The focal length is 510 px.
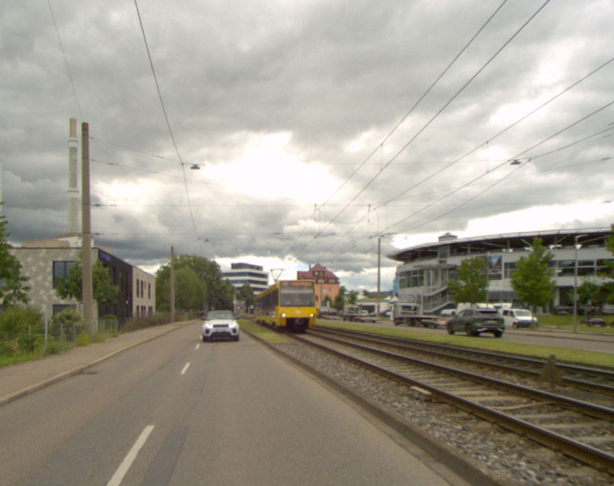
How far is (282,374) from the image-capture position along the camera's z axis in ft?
43.5

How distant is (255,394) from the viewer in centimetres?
1001

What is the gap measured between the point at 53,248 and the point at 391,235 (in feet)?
97.4

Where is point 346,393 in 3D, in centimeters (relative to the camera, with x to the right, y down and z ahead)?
(65, 282, 950)

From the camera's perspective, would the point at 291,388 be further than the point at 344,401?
Yes

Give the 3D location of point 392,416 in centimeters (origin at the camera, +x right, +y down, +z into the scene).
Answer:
(122, 262, 774)

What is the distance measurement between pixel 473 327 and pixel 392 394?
21236 millimetres

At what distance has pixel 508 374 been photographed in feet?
41.9

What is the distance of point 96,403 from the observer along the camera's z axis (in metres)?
9.06

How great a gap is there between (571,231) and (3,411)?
271 ft

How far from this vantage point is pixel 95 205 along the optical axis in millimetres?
28458

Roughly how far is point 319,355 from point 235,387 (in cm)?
895

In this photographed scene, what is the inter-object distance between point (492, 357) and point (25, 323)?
19.1 m

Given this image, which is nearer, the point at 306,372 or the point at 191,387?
the point at 191,387

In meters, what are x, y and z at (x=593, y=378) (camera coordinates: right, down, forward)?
(6.27, 3.10, 12.30)

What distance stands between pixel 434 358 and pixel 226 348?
8.96 m

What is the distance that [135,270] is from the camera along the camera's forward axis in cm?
6069

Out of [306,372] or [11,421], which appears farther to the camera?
[306,372]

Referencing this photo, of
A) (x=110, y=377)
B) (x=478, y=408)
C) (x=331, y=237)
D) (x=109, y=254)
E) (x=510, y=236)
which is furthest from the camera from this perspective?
(x=510, y=236)

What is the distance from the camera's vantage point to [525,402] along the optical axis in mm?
9007

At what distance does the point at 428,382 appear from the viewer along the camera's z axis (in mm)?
12270

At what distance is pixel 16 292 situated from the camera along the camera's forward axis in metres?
34.7

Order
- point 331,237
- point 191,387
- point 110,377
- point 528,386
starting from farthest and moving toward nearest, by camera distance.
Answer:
point 331,237, point 110,377, point 528,386, point 191,387
